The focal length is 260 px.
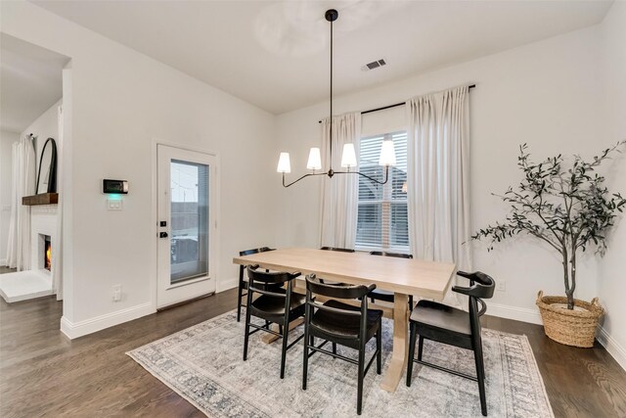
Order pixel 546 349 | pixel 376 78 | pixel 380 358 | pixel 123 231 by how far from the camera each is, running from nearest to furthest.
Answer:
pixel 380 358
pixel 546 349
pixel 123 231
pixel 376 78

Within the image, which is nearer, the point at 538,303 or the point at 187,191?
the point at 538,303

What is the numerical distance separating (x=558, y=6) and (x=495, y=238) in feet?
7.44

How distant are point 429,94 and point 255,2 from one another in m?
2.35

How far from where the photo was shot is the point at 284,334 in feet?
6.51

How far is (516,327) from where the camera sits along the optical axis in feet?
9.29

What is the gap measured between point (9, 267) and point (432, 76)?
28.1 feet

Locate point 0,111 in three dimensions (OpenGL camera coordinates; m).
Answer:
(-5.50, 1.72, -4.64)

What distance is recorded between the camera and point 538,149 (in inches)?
114

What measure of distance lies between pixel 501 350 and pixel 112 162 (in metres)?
4.32

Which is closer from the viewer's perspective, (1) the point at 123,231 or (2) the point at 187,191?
(1) the point at 123,231

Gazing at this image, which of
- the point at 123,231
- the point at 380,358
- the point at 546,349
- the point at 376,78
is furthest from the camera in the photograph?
the point at 376,78

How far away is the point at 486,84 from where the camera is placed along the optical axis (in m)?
3.15

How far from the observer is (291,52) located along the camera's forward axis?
10.0 feet

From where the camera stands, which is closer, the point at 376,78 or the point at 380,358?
the point at 380,358

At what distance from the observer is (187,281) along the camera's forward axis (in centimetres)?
365

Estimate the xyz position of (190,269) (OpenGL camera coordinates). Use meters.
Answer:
(-1.73, -0.86, -3.73)

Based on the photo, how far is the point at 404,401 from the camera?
5.77ft

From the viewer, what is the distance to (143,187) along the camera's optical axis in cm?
316

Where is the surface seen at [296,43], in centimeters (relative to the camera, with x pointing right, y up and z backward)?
(-18, 181, -288)

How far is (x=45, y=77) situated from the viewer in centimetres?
355

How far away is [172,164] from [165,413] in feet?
9.13

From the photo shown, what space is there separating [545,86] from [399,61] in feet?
5.18
